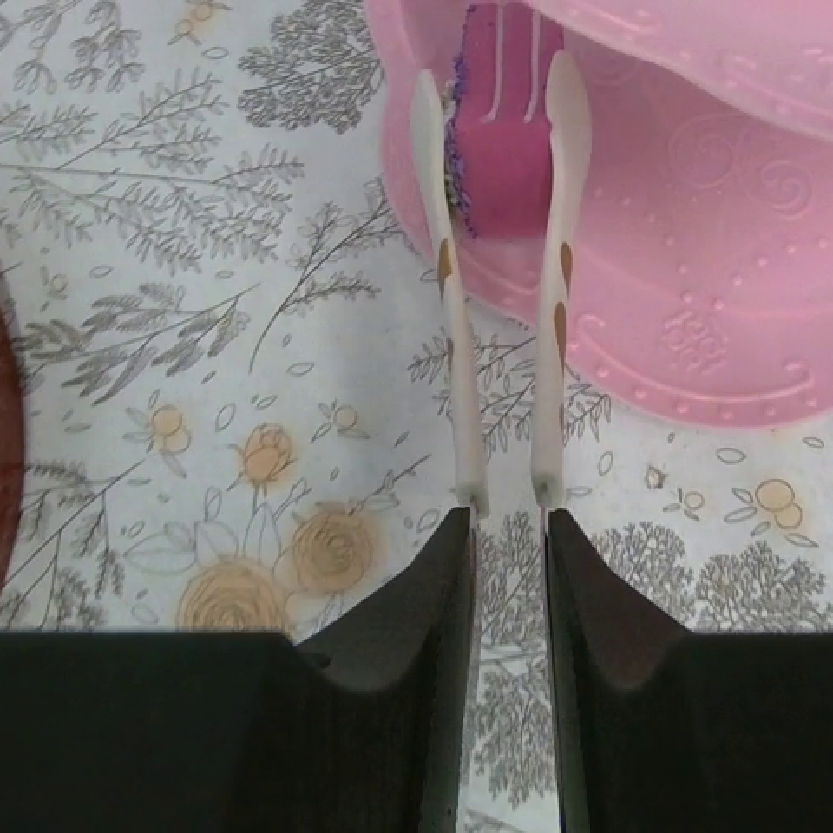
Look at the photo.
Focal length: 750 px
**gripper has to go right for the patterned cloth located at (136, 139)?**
no

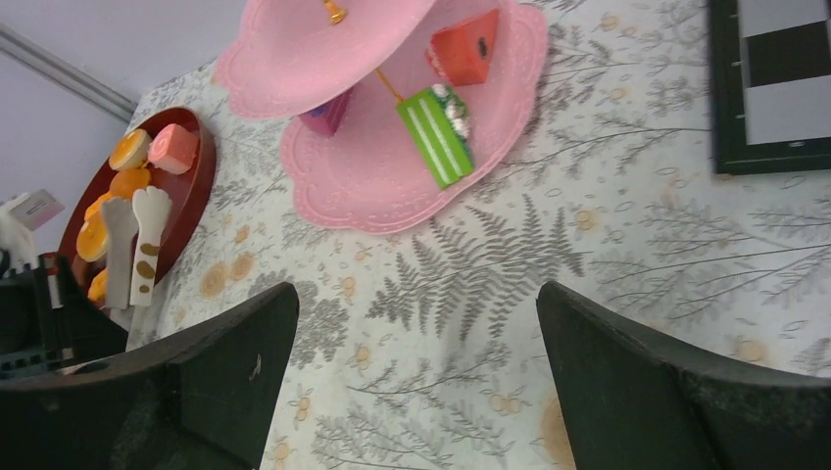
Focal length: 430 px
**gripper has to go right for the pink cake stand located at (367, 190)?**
no

